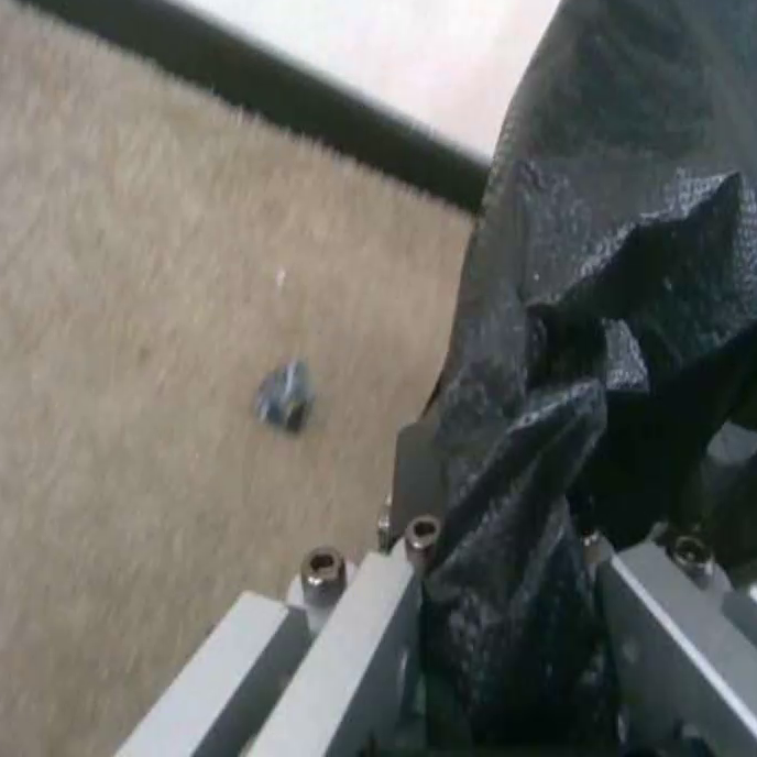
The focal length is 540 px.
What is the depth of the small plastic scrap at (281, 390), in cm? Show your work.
True span ≈ 3.7 cm
Edges: (262, 383), (311, 402)
Span in the image = √((311 − 262)² + (402 − 383)²) = 53 px
Depth = focal length × true span / span in the image = 540 × 3.7 / 53 = 37.7 cm
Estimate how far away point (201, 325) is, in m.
0.39
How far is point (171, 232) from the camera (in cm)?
40.4
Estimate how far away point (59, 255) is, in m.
0.37
